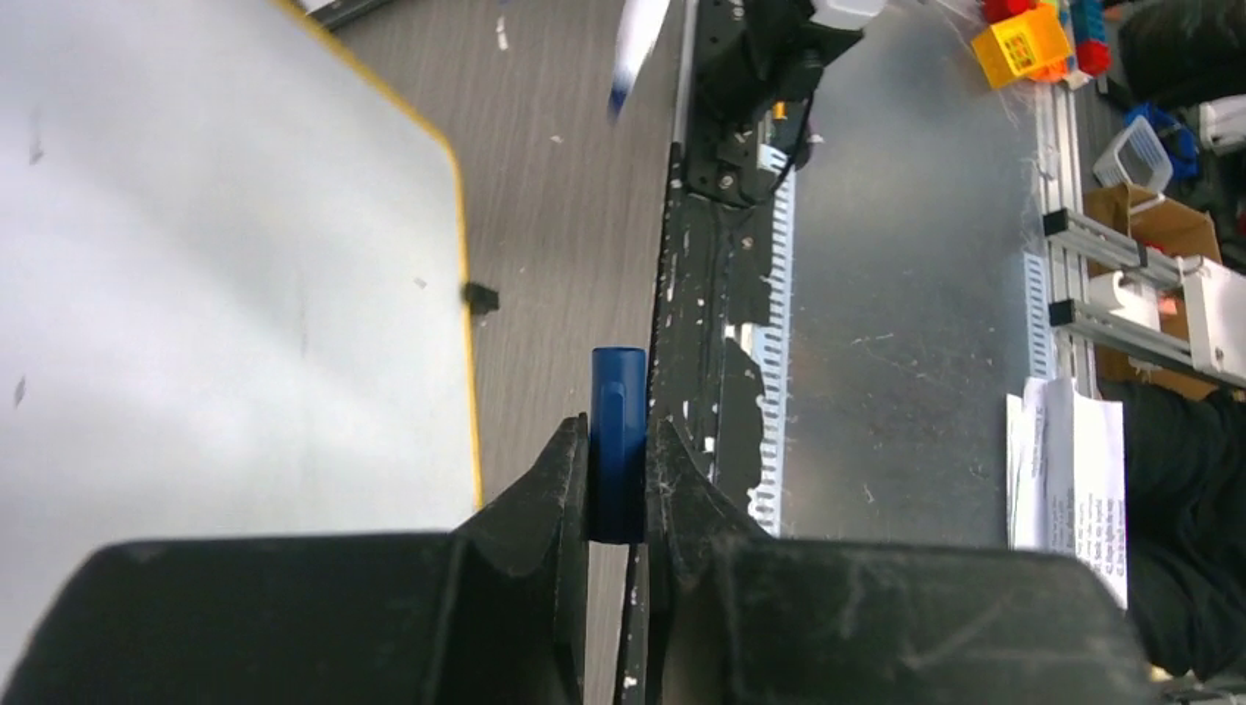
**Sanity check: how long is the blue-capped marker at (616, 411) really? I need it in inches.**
around 1.5 inches

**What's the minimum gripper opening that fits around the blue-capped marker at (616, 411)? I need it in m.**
around 0.011 metres

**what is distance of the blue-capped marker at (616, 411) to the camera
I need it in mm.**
around 125 millimetres

